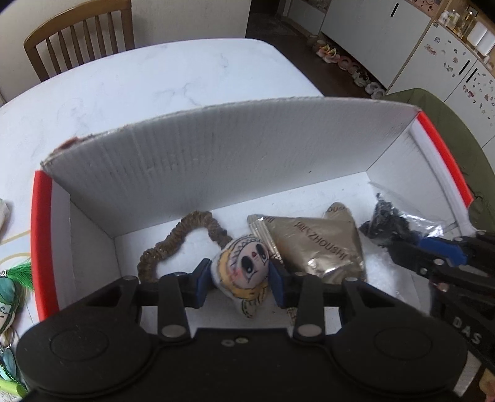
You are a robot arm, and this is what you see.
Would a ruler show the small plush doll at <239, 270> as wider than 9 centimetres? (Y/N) N.
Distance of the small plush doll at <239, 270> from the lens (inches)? 5.3 inches.
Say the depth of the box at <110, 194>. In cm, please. 12.3 centimetres.
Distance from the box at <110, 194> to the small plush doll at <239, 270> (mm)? 91 millimetres.
